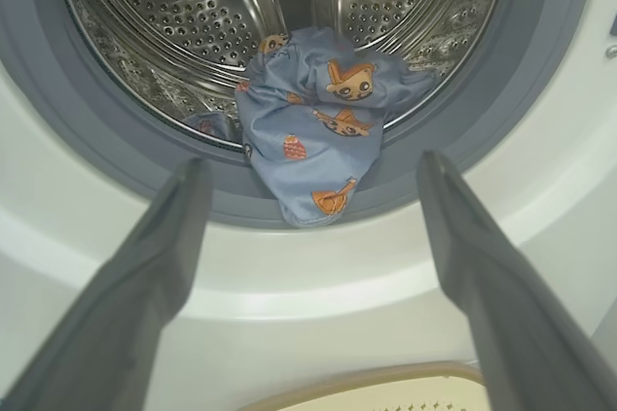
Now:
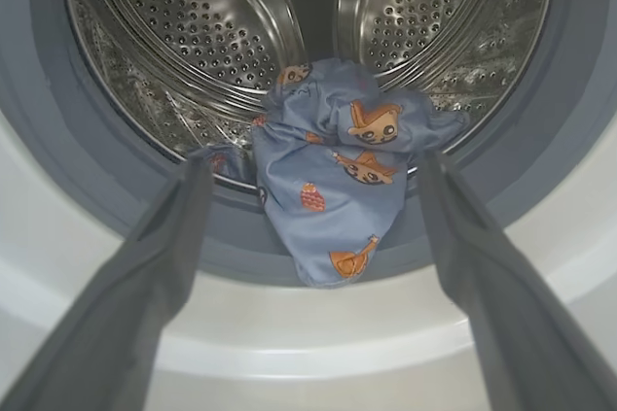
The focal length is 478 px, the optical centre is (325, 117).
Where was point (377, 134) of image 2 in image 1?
[353, 90]
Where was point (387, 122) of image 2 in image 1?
[363, 79]
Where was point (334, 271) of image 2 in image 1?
[316, 209]
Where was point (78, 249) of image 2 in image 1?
[80, 200]
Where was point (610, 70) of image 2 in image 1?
[557, 12]
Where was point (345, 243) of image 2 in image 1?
[326, 184]
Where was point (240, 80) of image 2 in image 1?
[224, 58]
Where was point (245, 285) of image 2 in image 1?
[235, 230]
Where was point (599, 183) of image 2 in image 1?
[556, 121]
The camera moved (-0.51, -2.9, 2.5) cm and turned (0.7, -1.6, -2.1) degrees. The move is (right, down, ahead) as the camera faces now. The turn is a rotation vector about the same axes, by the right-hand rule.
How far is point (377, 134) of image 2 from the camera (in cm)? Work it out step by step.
Match in image 1: (353, 90)
Lens distortion: small
With the camera's turn undone = (353, 90) rotated by (-0.7, 1.6, 2.1) degrees = (367, 97)
Shift in y = 97 - 134 = -37 px
Pixels from centre = 97 - 117 = -20 px
Depth = (focal length × move down - pixels from centre × move ahead) / shift = (478 × (-2.9) - (-20) × 2.5) / (-37) = (-1386.2 - (-50)) / (-37) = -1336.2 / (-37) = 36.1 cm
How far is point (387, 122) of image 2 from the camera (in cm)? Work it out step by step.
Match in image 1: (363, 79)
Lens distortion: small
With the camera's turn undone = (363, 79) rotated by (-0.7, 1.6, 2.1) degrees = (378, 86)
Shift in y = 86 - 122 = -36 px
Pixels from centre = 86 - 117 = -31 px
Depth = (focal length × move down - pixels from centre × move ahead) / shift = (478 × (-2.9) - (-31) × 2.5) / (-36) = (-1386.2 - (-77.5)) / (-36) = -1308.7 / (-36) = 36.4 cm
